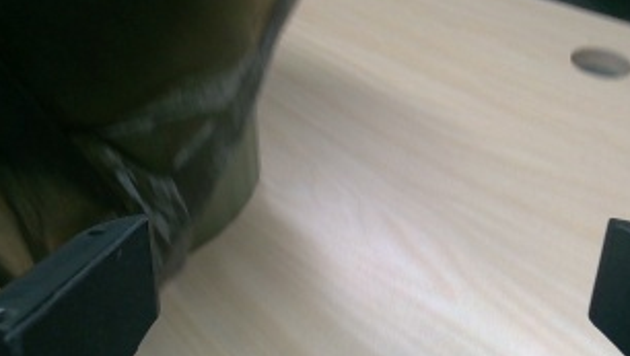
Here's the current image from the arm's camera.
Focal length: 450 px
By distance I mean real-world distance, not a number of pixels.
distance between the spot at [305, 196] and the spot at [408, 291] - 90 millimetres
the spot at [40, 50] distance to camera - 123 millimetres
the spot at [462, 350] observed depth - 211 millimetres
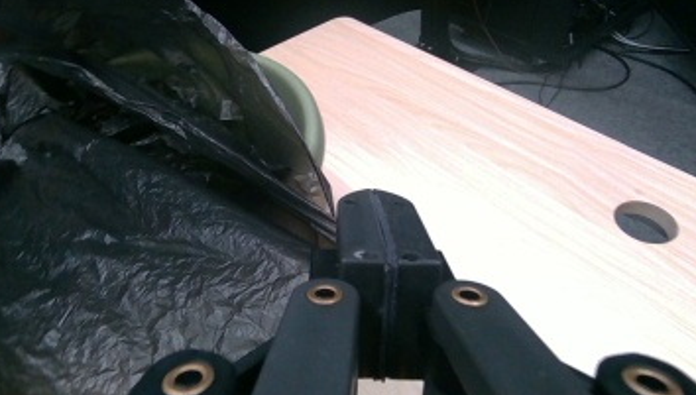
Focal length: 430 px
distance between the spot at [461, 18] and the spot at [423, 307] - 1828 millimetres
the spot at [610, 344] distance to camera - 324 millimetres
the spot at [498, 254] observed depth - 384 millimetres
